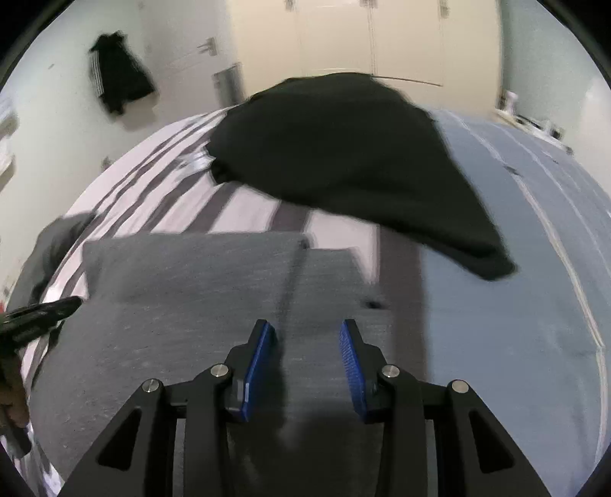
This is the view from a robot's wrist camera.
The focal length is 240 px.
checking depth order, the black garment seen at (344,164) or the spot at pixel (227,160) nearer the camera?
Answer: the black garment seen at (344,164)
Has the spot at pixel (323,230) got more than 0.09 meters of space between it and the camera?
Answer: Yes
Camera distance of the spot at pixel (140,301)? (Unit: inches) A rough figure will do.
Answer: 6 inches.
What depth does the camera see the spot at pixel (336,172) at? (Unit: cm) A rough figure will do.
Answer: Around 20 centimeters.
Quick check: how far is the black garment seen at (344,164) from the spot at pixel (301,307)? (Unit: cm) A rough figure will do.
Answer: About 14 centimeters, straight-line.
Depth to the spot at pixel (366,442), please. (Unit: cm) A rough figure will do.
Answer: Roughly 8 centimeters.
